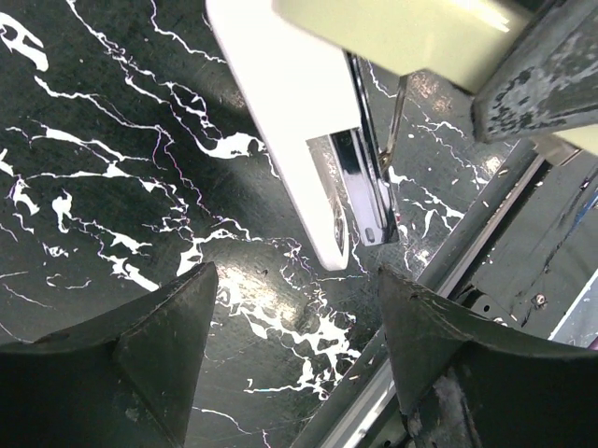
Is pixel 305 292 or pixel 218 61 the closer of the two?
pixel 218 61

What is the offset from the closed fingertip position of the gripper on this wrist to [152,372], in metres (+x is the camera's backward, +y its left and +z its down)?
(0.062, 0.034, 0.016)

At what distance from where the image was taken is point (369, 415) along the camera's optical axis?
0.997 feet

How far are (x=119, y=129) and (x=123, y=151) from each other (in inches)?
0.50

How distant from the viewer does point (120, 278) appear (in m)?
0.221

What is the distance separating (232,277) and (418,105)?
179 mm

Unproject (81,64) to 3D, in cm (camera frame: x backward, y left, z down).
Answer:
(-19.4, 11.8, -8.8)

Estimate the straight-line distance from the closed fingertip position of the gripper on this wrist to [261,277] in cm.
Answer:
10.4

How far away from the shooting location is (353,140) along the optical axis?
10.3 centimetres

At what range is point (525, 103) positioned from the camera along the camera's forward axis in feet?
0.250

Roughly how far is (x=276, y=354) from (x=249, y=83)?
0.705 feet

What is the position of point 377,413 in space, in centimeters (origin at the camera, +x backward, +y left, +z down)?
(-30.5, -6.5, 15.7)

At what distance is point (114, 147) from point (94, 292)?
0.286 ft

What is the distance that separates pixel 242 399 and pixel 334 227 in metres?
0.199

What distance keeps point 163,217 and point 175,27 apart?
0.110 metres

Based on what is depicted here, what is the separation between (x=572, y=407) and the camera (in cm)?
5.0

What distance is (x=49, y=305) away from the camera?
0.211 m

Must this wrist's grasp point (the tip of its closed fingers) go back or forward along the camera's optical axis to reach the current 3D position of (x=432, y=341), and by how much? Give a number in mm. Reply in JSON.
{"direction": "back", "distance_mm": 58}

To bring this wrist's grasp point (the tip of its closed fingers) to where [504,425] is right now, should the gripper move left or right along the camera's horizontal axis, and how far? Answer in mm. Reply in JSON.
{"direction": "right", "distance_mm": 37}

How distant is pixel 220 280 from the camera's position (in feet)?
0.789

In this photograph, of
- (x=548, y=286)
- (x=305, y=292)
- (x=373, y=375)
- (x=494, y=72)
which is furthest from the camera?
(x=548, y=286)

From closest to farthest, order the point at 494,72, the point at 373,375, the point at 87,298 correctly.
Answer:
the point at 494,72, the point at 87,298, the point at 373,375

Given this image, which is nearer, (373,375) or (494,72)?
(494,72)

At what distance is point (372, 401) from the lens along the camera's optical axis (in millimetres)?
305

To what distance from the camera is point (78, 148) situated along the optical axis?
201 millimetres

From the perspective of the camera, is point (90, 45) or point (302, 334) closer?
point (90, 45)

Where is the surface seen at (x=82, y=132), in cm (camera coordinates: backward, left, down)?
(-20.0, 12.1, -5.3)
